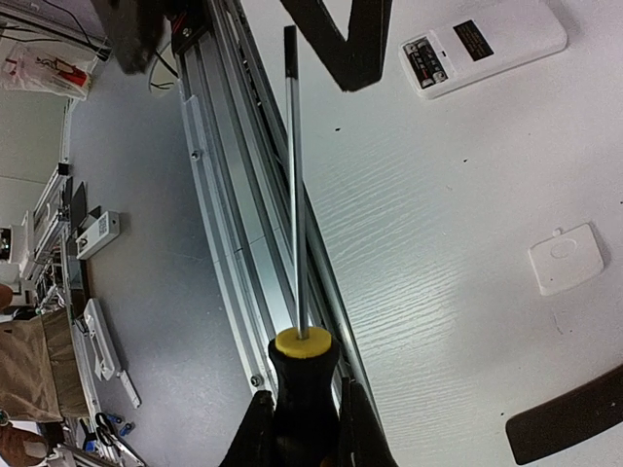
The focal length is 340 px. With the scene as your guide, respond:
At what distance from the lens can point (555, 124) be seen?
181 mm

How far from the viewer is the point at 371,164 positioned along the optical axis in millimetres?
257

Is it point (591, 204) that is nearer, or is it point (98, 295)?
point (591, 204)

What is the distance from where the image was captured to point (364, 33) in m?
0.09

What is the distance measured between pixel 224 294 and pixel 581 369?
308 mm

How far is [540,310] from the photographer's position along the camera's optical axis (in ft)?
0.60

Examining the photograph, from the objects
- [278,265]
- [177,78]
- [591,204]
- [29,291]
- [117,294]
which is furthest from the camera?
[29,291]

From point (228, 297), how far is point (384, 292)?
15.0 cm

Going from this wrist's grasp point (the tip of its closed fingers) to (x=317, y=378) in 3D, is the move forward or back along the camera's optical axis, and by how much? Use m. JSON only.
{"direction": "back", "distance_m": 0.018}

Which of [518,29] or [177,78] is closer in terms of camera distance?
[518,29]

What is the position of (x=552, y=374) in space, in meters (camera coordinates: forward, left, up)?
(0.171, -0.169, -0.095)

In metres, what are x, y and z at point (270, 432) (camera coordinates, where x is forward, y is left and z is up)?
(0.075, 0.009, -0.050)

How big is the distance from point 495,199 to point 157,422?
1.531 ft

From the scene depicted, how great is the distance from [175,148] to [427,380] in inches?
14.43

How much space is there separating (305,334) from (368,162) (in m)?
0.20

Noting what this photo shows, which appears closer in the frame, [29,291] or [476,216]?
[476,216]

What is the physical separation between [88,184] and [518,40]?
668mm

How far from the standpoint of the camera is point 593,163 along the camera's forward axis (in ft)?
0.54

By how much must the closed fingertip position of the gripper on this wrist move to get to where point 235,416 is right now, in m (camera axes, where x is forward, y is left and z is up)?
(0.208, 0.070, -0.134)

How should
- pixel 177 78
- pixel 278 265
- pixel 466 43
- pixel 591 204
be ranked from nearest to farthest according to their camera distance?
pixel 591 204
pixel 466 43
pixel 278 265
pixel 177 78

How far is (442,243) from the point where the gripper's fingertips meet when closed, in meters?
0.17

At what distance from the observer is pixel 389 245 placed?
24.5 centimetres

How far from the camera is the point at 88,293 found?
49.7 cm

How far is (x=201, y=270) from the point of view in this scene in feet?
1.10

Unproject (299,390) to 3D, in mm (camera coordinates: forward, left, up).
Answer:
(75, 1, -38)

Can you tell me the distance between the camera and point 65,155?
64.9 centimetres

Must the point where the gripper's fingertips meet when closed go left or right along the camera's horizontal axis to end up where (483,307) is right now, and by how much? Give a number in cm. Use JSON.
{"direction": "right", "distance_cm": 12.3}
